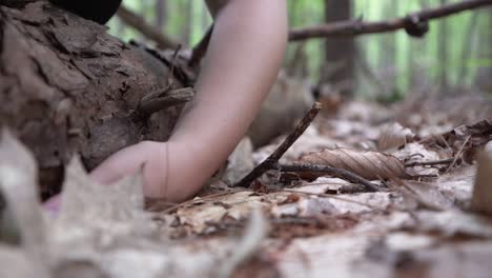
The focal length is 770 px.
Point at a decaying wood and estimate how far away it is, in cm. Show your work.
Position in the image: (281, 147)
Endpoints: (243, 186), (321, 104)
Span in the image = sqrt((321 - 243)^2 + (186 - 104)^2) = 113 px
Physical span: about 9.8 cm
Depth = focal length * physical span / span in the image = 770 * 9.8 / 113 = 66.8 cm
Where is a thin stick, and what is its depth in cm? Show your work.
Position in the image: (332, 173)
Endpoints: (274, 164), (378, 187)
Span in the image = sqrt((378 - 274)^2 + (187 - 164)^2) = 107 px
Physical span: about 9.0 cm
Depth = focal length * physical span / span in the image = 770 * 9.0 / 107 = 64.8 cm
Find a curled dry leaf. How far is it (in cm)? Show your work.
Position in the image: (357, 163)
Endpoints: (300, 158), (411, 176)
Span in the image = sqrt((411 - 300)^2 + (176 - 158)^2) = 112 px
Physical span: about 10.3 cm
Depth = focal length * physical span / span in the image = 770 * 10.3 / 112 = 70.8 cm
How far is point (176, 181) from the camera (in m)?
0.592
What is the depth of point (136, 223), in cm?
49.3
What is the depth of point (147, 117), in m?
0.651
